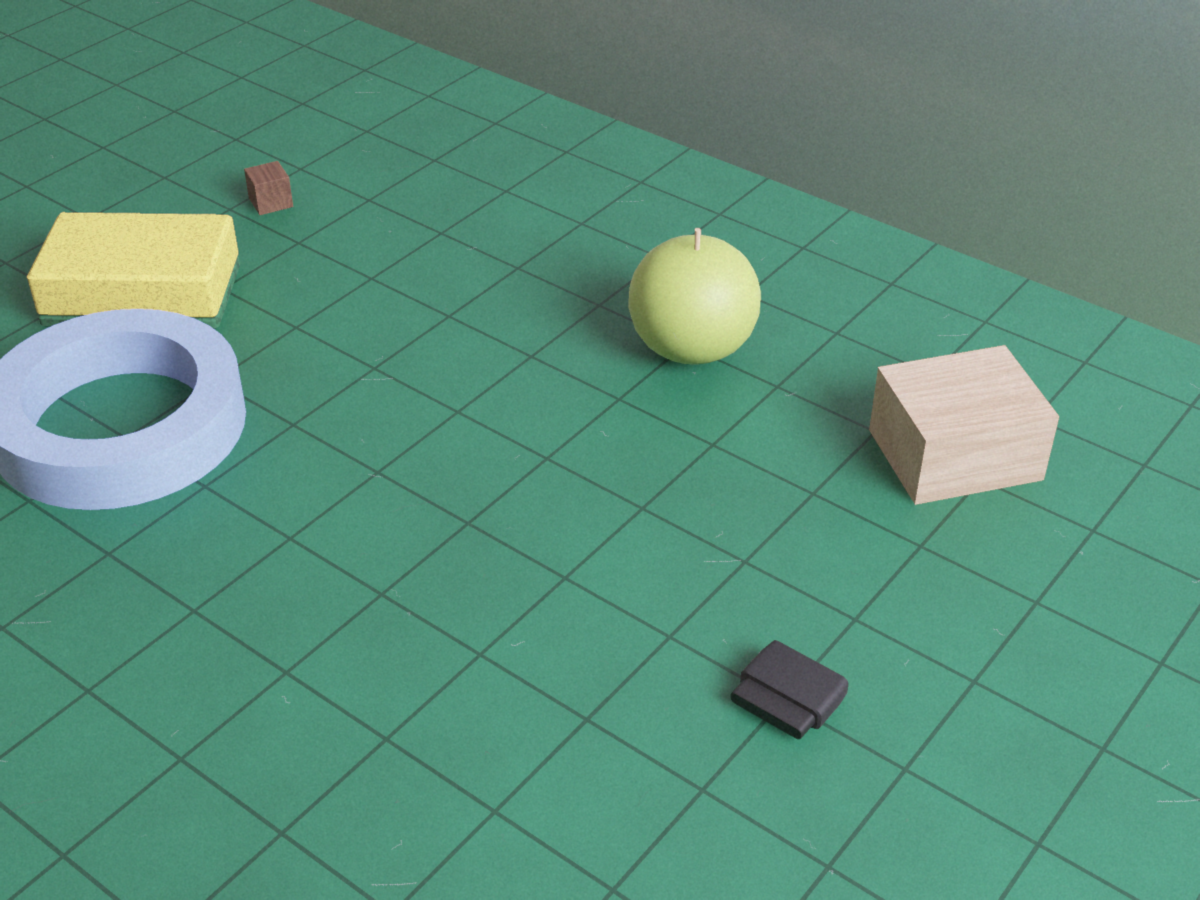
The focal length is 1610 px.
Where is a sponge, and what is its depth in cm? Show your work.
Location: (135, 265)
Edge pixels: (31, 268), (237, 272)
Size in pixels = √((237 - 31)² + (272 - 268)²) = 206 px
Real size ≈ 9.6 cm
Depth = focal length · real size / size in pixels = 1610 · 9.6 / 206 = 75.0 cm
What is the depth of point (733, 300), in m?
0.720
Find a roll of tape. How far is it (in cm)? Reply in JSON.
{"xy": [132, 456], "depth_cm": 66.8}
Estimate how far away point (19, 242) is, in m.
0.831
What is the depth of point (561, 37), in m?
1.156
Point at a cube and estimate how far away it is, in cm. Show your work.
Location: (268, 187)
Edge pixels: (263, 164), (274, 211)
Size in pixels = √((274 - 263)² + (211 - 164)²) = 48 px
Real size ≈ 2.6 cm
Depth = focal length · real size / size in pixels = 1610 · 2.6 / 48 = 87.2 cm
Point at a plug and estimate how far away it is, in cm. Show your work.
Location: (789, 690)
Edge pixels: (747, 666), (831, 714)
Size in pixels = √((831 - 747)² + (714 - 666)²) = 97 px
Real size ≈ 3.6 cm
Depth = focal length · real size / size in pixels = 1610 · 3.6 / 97 = 59.8 cm
